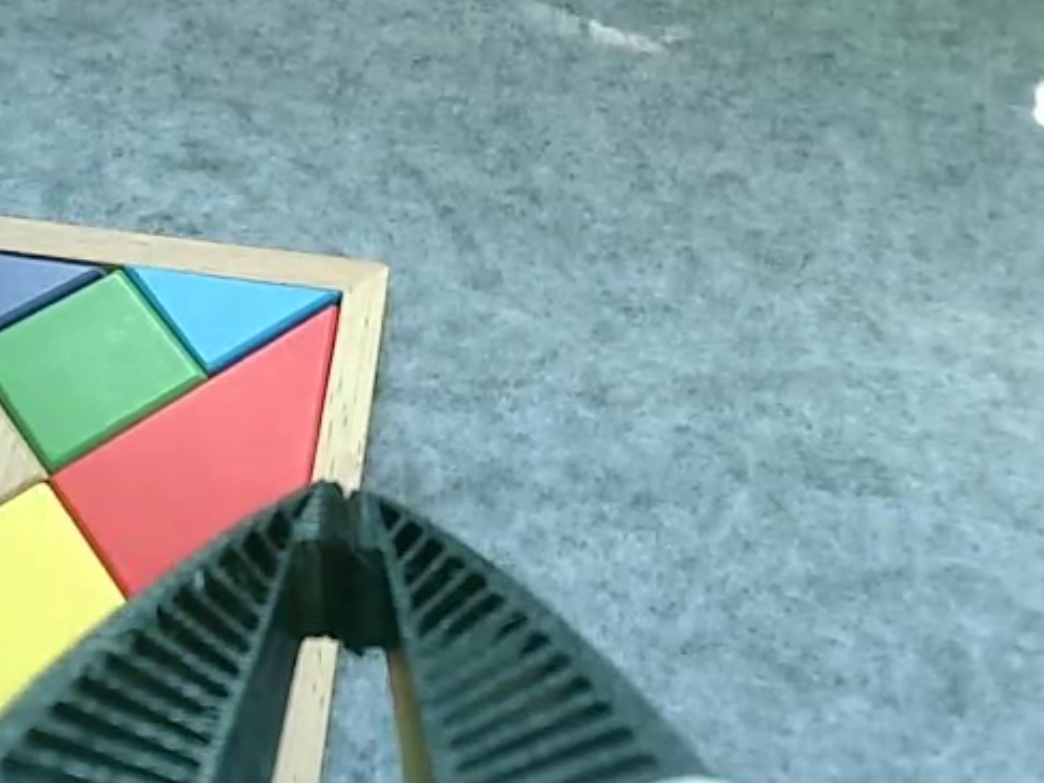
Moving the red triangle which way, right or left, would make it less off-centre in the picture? right
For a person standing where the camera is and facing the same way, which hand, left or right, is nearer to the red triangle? left
